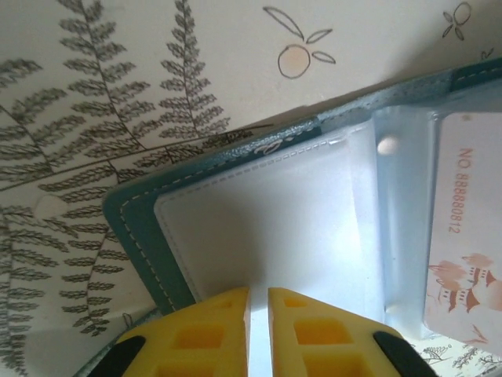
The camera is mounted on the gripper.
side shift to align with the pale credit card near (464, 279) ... 6 cm to the right
